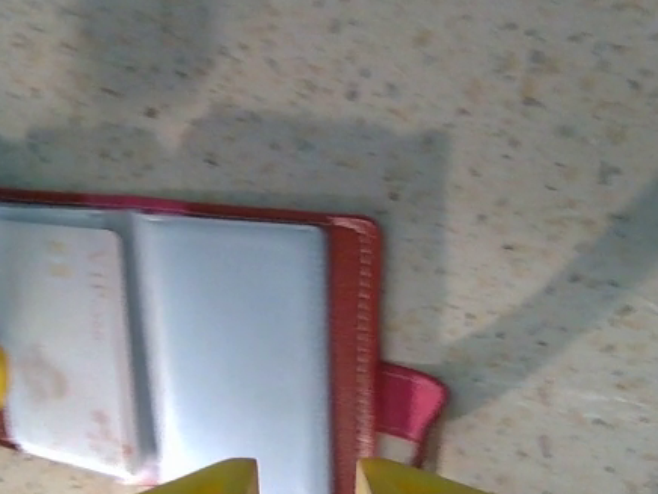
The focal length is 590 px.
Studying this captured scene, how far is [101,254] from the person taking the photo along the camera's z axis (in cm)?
18.0

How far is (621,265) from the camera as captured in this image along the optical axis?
0.442ft

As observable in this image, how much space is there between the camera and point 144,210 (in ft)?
0.581

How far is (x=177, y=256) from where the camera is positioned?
6.60 inches

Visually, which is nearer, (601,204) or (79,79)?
(601,204)

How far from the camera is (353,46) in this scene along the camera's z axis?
0.480 ft

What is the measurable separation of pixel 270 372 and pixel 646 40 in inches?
4.69

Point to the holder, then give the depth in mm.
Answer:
(236,354), 168 mm

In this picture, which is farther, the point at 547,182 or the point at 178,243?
the point at 178,243

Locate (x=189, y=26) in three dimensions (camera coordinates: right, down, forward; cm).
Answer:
(-3.8, -6.0, 16.2)

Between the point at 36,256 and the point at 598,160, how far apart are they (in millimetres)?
168

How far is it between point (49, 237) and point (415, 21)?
0.130 meters

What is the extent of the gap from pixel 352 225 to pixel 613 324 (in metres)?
0.065

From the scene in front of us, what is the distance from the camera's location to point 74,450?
20.4 cm

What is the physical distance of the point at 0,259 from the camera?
19.9cm

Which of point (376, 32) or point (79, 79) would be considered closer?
point (376, 32)

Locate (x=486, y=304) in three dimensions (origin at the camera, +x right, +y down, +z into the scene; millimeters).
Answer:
(39, 14, 148)

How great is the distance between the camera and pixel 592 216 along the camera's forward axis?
135 millimetres
